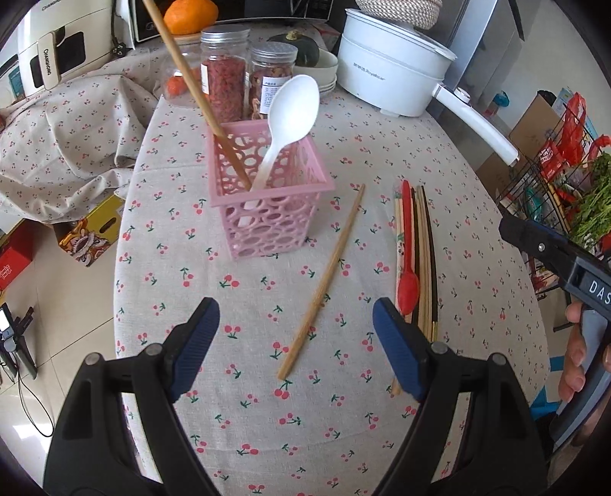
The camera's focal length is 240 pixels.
Question: How far apart are pixel [456, 258] and pixel [398, 355] in real space, point to point?
Options: 242 mm | 376 mm | 585 mm | 909 mm
Answer: 242 mm

Question: Please tell me the depth of pixel [218, 296] as seen from the camera.
Options: 623 mm | 1115 mm | 195 mm | 348 mm
Answer: 195 mm

Question: From the camera, how far is pixel [456, 258]?
Options: 720 mm | 1216 mm | 426 mm | 252 mm
Answer: 252 mm

Question: Length of the straight line joining pixel [218, 296] and pixel [191, 336]?
Options: 119 mm | 55 mm | 25 mm
Answer: 119 mm

Question: Pixel [212, 178] from pixel [168, 203], distance?
Options: 28 mm | 78 mm | 130 mm | 47 mm
Answer: 130 mm

